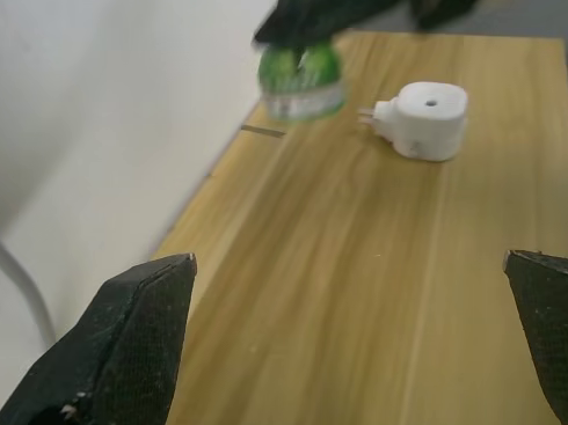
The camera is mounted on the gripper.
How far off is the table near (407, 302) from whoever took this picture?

0.269 metres

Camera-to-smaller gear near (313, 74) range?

not visible

